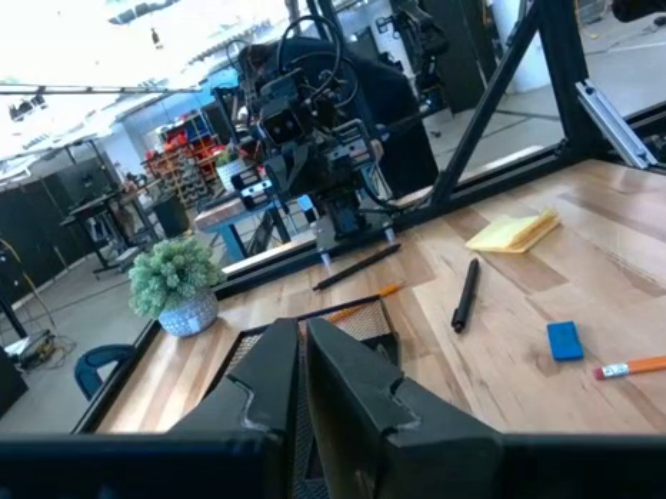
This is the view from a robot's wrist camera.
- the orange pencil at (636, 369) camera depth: 0.314 meters
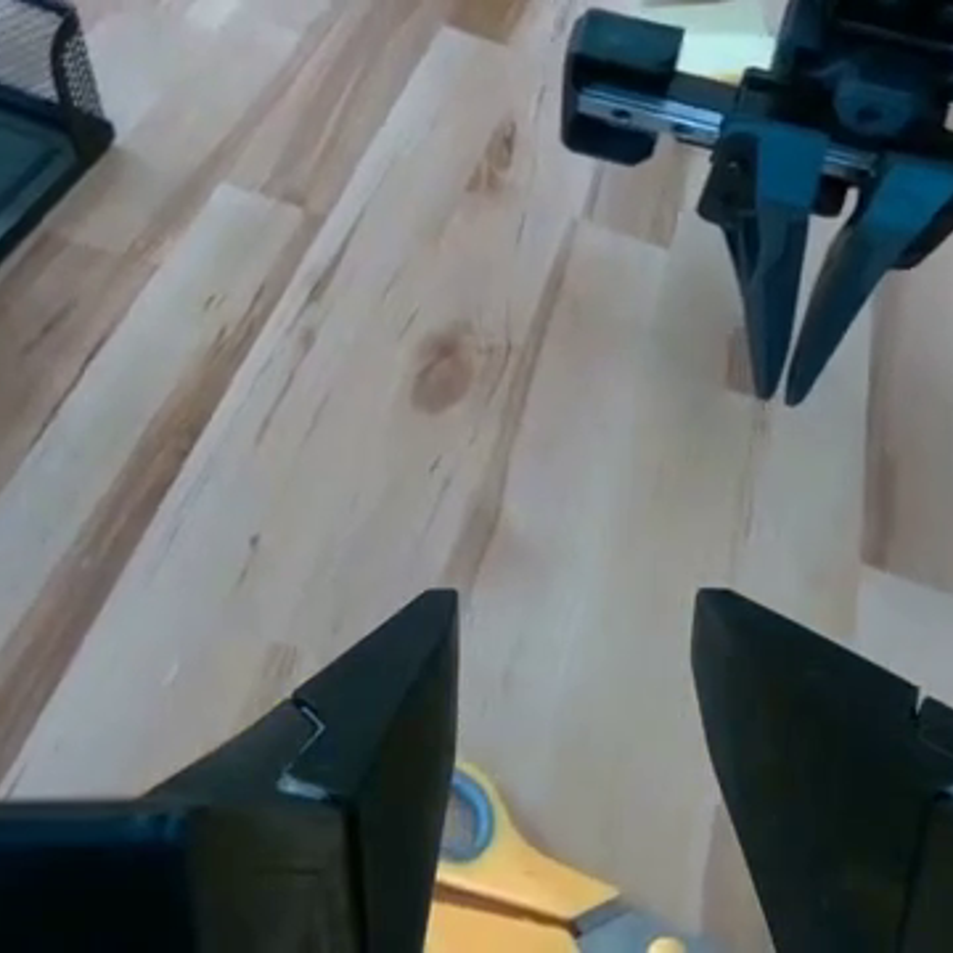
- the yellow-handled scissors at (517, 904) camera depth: 0.223 meters
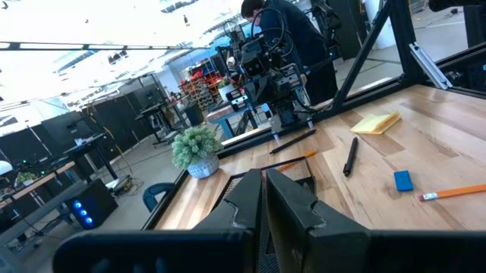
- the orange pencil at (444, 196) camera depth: 0.313 meters
